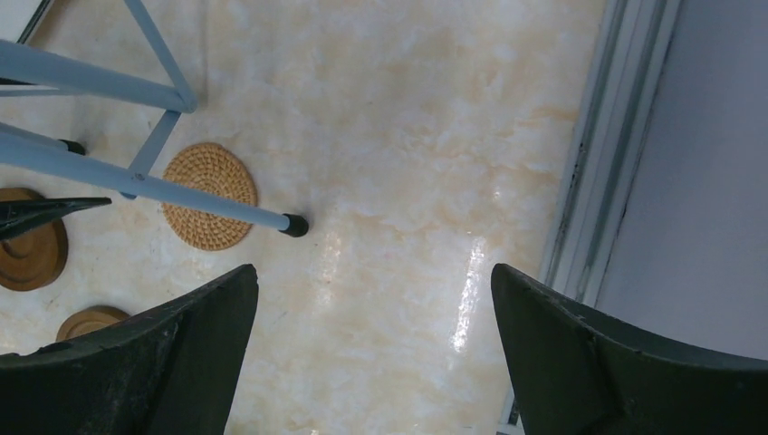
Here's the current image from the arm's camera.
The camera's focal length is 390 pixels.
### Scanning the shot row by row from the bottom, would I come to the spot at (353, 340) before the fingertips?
Yes.

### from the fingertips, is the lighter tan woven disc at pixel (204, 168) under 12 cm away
No.

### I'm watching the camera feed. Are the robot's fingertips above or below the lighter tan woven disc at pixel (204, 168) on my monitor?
Below.

